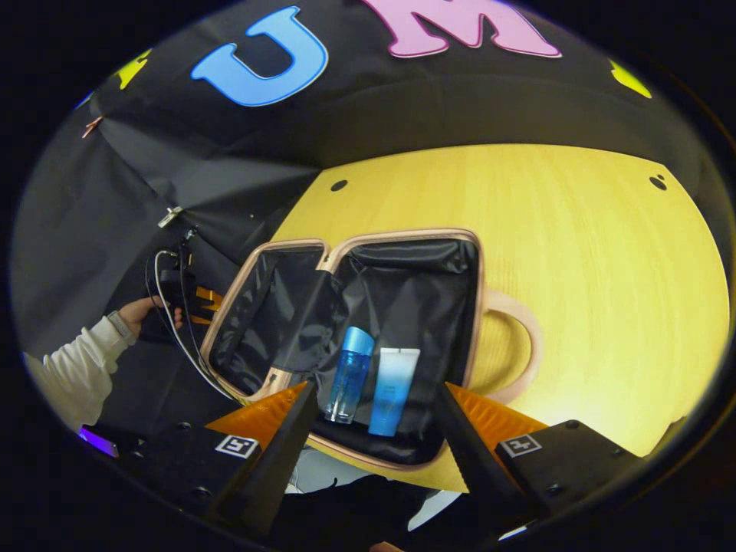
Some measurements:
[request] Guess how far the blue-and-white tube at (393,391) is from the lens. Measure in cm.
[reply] 25.6 centimeters
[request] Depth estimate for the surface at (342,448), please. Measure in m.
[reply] 0.201 meters
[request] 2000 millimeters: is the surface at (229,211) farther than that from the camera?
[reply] no
